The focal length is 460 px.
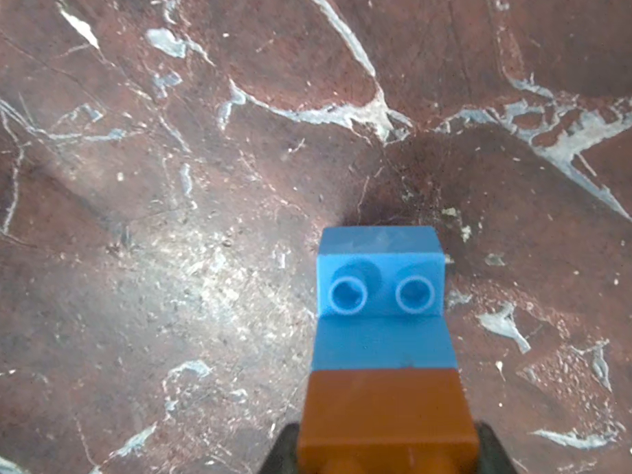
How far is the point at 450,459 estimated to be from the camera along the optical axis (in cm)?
8.1

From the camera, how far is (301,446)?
8.4cm

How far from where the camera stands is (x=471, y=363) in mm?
186

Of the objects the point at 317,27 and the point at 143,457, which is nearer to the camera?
the point at 317,27

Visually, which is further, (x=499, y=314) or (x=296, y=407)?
(x=296, y=407)

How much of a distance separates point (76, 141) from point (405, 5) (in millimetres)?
121

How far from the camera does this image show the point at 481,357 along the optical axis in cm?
18.5

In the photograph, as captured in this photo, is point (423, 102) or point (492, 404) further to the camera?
point (492, 404)

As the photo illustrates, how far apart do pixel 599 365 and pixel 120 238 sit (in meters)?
0.193

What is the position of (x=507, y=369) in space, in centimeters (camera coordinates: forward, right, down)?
(18.6, 7.9, 5.0)

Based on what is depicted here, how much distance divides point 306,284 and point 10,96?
11.7 cm

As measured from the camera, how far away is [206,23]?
0.504 ft

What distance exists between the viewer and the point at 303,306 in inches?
7.27

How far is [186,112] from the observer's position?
6.46 inches

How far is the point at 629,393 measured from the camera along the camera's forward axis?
0.184 meters

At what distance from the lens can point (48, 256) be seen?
18.7cm

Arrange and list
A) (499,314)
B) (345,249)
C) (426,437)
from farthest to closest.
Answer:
(499,314) → (345,249) → (426,437)

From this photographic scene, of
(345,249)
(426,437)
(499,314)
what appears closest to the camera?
(426,437)

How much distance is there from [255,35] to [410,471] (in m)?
0.128

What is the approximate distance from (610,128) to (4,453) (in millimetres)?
266

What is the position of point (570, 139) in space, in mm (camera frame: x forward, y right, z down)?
(152, 92, -33)

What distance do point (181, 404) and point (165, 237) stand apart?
0.067 meters

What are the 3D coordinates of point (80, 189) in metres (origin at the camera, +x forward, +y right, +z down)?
(0.178, -0.081, -0.017)
